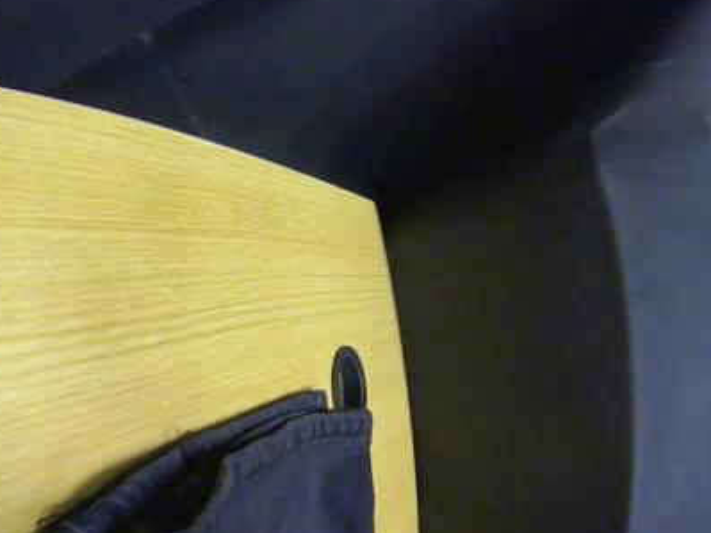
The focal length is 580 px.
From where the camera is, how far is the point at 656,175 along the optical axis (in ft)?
1.233

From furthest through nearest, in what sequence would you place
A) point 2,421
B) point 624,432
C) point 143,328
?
1. point 624,432
2. point 143,328
3. point 2,421

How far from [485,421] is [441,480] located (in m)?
0.071

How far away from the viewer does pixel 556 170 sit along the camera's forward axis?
405 millimetres

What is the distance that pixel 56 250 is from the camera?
5.80 inches

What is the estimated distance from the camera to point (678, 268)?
1.215 ft

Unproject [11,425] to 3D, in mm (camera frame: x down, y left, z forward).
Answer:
(42, 85, 117)

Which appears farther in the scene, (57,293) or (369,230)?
(369,230)

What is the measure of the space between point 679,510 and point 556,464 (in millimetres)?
116

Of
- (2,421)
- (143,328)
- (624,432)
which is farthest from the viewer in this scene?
(624,432)

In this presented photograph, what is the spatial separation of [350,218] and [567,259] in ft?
0.530

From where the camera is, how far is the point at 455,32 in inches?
17.44

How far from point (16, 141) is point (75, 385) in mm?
84

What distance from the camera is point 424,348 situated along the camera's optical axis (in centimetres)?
45.5

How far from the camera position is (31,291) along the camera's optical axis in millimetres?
135

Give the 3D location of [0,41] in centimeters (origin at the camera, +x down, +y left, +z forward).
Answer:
(-25.3, 28.6, 40.7)

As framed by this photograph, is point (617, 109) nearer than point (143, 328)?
No

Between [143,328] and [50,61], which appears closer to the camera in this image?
[143,328]

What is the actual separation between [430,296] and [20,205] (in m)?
0.351

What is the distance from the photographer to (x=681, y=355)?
0.367 meters

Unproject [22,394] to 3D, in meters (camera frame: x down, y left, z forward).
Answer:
(0.035, 0.084, 0.123)

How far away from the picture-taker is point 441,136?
1.493ft

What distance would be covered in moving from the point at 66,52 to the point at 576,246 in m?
0.465
